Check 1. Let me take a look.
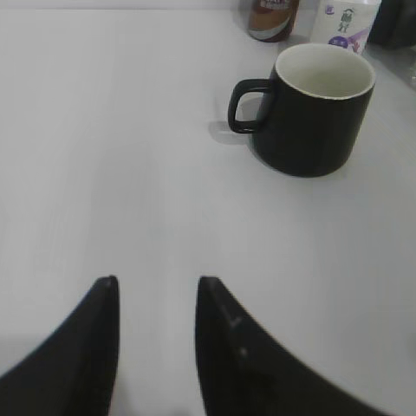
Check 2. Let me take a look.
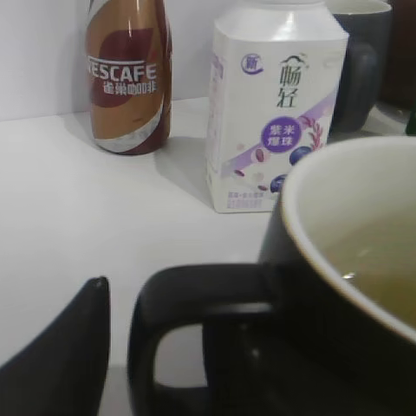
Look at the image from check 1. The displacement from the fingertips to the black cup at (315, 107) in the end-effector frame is thirteen centimetres to the right, one centimetre up and twenty-four centimetres forward.
